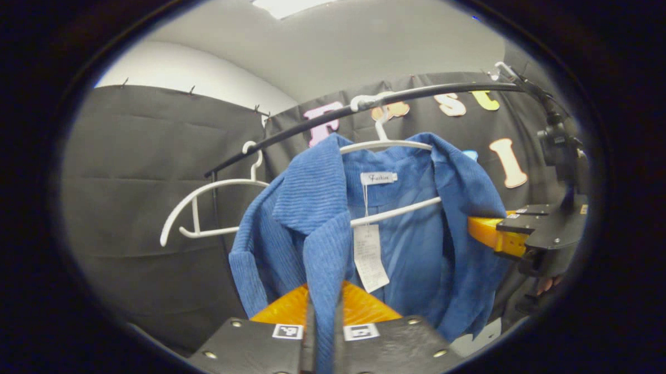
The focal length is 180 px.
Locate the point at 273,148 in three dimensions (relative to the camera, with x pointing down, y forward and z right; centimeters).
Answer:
(-31.2, 117.7, -41.7)

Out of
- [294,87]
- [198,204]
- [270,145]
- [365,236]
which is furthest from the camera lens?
[294,87]

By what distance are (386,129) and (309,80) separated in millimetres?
1959

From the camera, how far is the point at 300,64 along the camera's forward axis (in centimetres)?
177.5

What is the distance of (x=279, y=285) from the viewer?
0.15m

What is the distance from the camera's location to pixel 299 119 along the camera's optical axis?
1179 millimetres

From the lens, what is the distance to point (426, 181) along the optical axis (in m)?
0.25

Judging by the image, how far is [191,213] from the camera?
701 millimetres

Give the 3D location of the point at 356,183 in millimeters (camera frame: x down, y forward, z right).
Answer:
(-5, 219, 30)

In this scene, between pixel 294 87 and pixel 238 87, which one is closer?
pixel 238 87

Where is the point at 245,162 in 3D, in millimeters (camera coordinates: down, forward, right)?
(-189, 1065, -580)

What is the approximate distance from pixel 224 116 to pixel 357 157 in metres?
1.23

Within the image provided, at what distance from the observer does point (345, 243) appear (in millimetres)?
129

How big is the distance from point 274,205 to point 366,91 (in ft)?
3.78

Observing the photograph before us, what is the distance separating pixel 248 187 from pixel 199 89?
1.12 m

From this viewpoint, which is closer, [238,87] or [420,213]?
[420,213]

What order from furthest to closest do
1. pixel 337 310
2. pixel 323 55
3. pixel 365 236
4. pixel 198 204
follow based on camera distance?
1. pixel 323 55
2. pixel 198 204
3. pixel 365 236
4. pixel 337 310

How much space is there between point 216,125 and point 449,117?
1.44 meters

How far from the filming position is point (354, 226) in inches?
7.72

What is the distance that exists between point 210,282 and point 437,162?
1.10 m

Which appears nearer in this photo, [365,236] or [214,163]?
[365,236]

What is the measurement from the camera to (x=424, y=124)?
2.730 ft

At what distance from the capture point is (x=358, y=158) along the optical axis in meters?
0.23
